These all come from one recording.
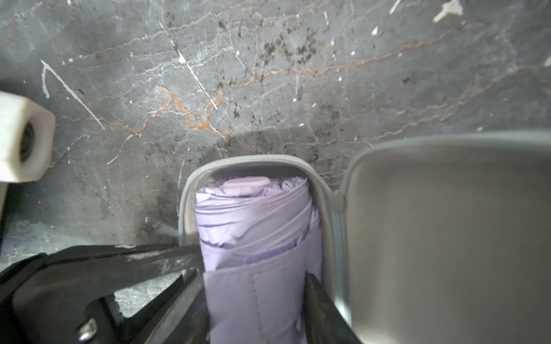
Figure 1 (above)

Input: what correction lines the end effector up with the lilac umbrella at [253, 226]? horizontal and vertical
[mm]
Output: 5 to the left, 37 up
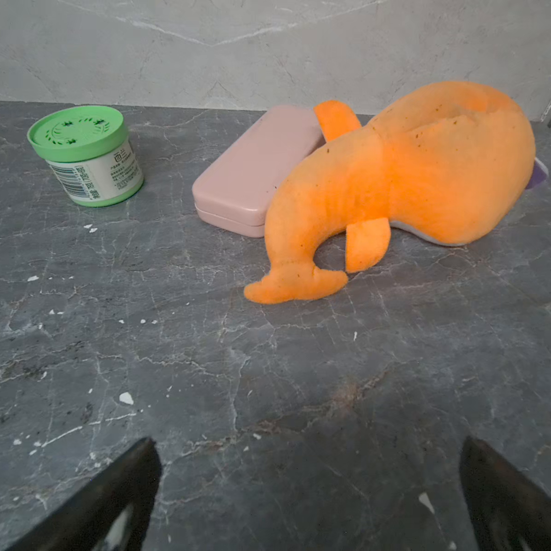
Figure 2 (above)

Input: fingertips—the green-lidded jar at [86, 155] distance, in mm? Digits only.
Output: 251
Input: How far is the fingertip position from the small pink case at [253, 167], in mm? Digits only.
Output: 213
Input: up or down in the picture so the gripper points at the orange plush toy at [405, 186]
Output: up
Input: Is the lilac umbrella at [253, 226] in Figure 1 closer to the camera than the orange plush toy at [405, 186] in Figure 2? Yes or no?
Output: yes
